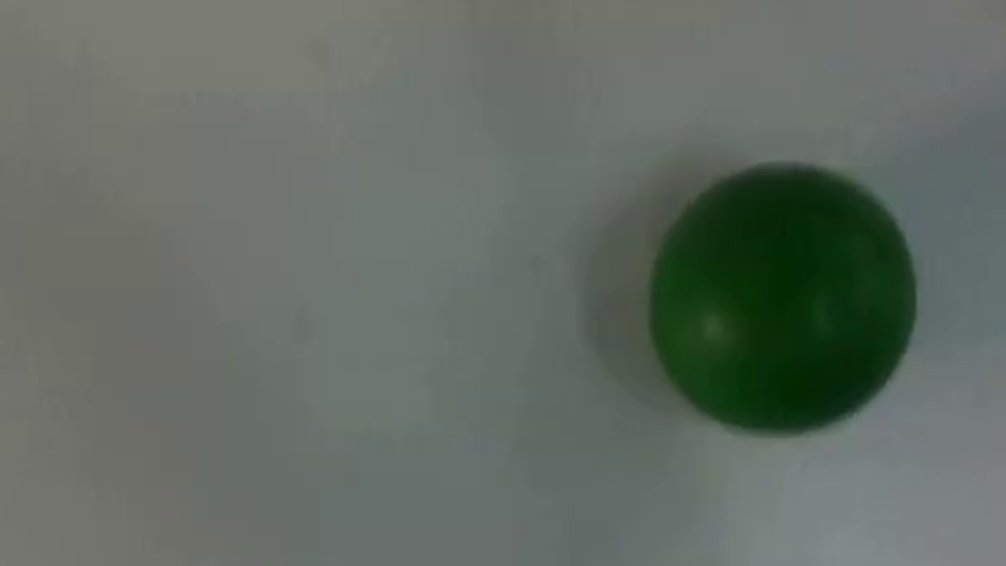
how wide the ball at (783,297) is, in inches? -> About 1.6 in.
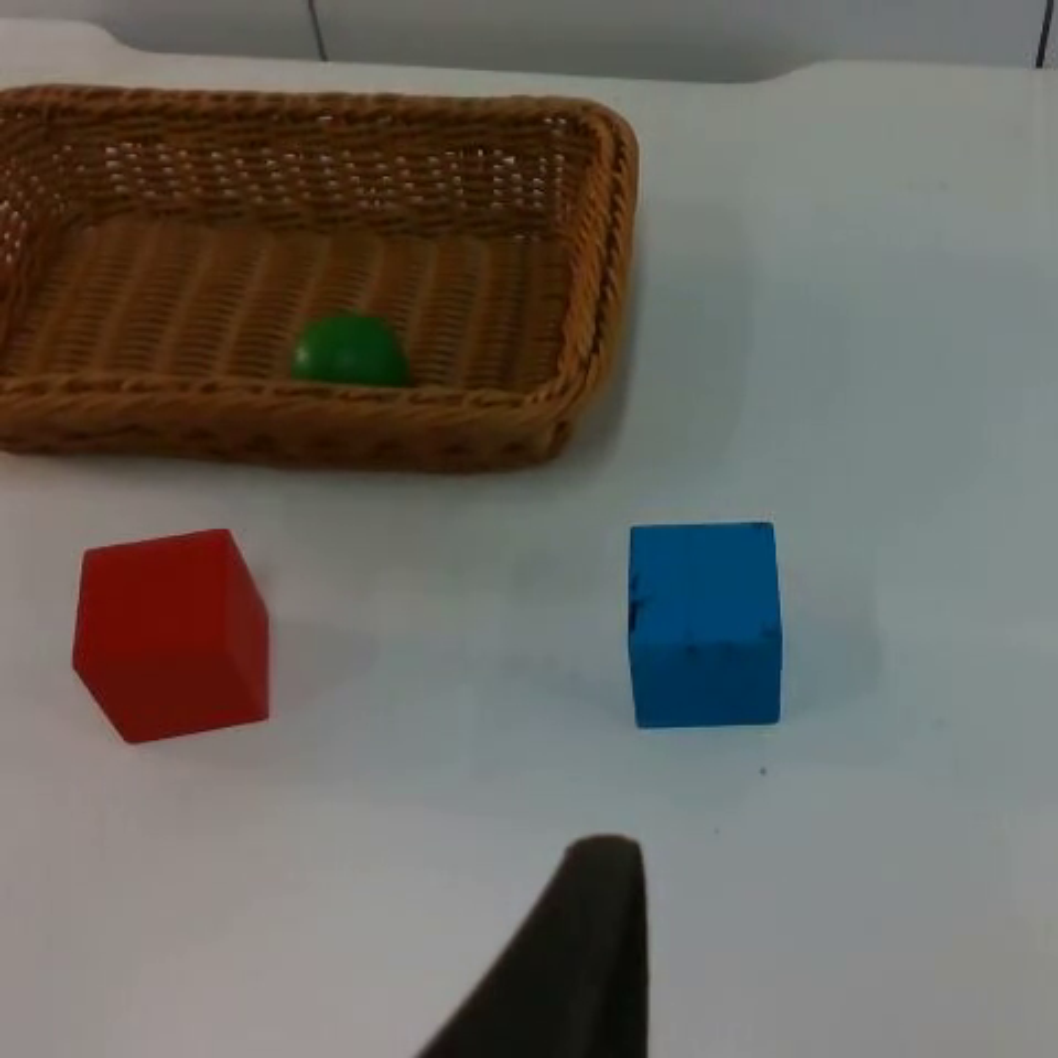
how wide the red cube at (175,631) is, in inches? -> About 2.7 in.
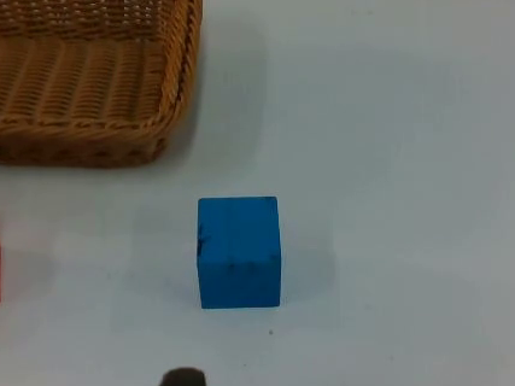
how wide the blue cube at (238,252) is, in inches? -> About 1.9 in.
